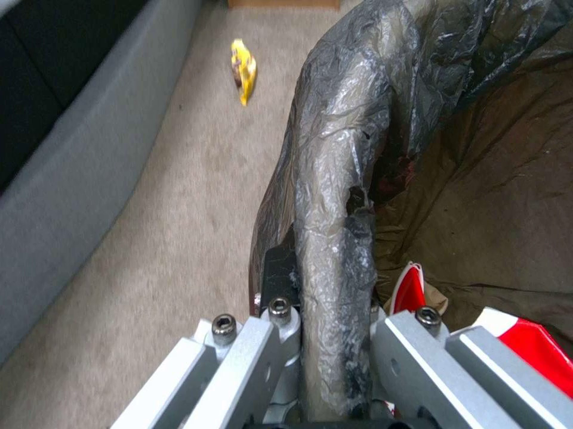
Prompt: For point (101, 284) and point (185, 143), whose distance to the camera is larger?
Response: point (185, 143)

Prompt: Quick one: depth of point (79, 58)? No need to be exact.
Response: 21 in

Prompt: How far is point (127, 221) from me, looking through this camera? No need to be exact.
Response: 25 in

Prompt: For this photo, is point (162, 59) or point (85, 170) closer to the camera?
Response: point (85, 170)

